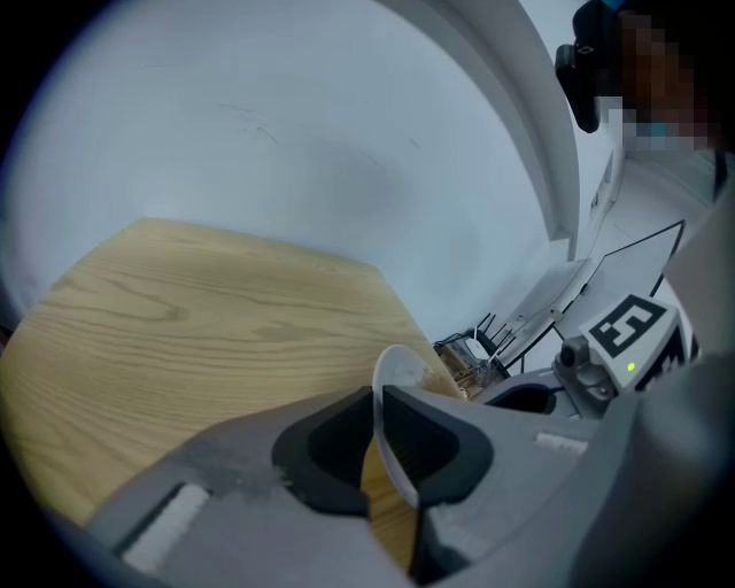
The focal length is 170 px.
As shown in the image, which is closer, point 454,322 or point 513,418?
point 513,418

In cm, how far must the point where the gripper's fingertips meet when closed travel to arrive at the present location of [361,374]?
8.5

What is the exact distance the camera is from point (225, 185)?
0.237 metres

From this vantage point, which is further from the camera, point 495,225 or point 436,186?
point 495,225

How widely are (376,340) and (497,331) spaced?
1.671 metres

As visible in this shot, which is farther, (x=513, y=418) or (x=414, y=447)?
(x=414, y=447)

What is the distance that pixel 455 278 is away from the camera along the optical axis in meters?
0.686

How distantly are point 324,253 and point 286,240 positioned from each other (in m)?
0.091

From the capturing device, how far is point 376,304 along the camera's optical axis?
0.315 meters

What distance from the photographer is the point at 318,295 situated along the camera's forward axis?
263 millimetres

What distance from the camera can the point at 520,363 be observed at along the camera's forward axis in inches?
56.76

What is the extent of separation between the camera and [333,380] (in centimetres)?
16.6

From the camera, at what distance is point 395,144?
30.2cm

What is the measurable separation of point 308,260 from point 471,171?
1.696ft

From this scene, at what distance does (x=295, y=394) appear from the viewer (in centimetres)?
13.7

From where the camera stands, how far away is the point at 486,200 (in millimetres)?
482

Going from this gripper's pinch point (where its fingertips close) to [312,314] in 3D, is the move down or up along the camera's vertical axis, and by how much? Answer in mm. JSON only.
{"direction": "up", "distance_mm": 32}

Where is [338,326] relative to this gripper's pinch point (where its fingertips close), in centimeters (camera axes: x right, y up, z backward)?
(-5.1, 1.5, -12.0)

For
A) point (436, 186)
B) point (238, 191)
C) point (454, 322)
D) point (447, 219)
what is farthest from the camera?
point (454, 322)

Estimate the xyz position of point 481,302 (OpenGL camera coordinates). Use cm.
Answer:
(68.7, -2.7, -95.6)

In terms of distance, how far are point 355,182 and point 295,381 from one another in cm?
38.0

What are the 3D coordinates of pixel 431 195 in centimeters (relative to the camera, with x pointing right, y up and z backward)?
(16.5, 27.6, -41.2)

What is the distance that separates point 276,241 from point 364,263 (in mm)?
224

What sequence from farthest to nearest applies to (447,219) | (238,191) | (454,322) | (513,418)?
(454,322), (447,219), (238,191), (513,418)

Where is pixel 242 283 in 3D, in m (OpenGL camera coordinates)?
(-0.174, 0.021, -0.206)

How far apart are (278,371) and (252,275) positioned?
15.8cm

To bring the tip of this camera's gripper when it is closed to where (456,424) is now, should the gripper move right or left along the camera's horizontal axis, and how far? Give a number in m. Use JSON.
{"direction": "right", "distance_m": 0.026}
